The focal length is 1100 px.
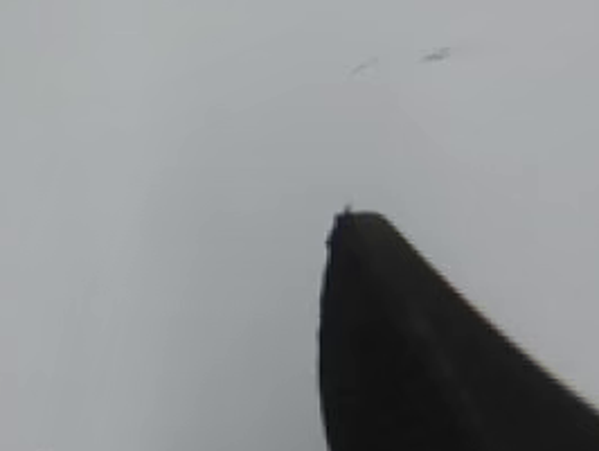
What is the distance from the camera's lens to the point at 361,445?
0.360 feet

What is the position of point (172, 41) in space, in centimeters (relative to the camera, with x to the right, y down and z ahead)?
(-4.5, -6.5, 38.5)

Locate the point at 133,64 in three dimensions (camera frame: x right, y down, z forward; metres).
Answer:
(-0.057, -0.056, 0.380)

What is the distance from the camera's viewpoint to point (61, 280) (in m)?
0.345

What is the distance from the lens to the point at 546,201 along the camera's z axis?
0.368 meters

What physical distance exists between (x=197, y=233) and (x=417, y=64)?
0.100 m

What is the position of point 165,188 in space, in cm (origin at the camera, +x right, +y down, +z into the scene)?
(-4.4, -1.2, 36.1)

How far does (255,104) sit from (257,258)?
0.056 m

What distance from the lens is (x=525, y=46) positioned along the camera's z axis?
1.290 ft

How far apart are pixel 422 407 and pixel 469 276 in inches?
10.59

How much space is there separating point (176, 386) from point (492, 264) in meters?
0.105

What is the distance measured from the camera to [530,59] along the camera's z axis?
1.282 feet

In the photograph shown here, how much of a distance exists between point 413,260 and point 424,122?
0.273 meters

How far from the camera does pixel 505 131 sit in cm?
37.8

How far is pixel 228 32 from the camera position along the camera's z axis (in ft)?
1.272

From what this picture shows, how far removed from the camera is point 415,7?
397 mm

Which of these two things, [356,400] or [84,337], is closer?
[356,400]

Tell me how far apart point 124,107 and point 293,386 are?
11.0cm

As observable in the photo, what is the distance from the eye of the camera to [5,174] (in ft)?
1.178

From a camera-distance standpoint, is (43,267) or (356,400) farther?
(43,267)
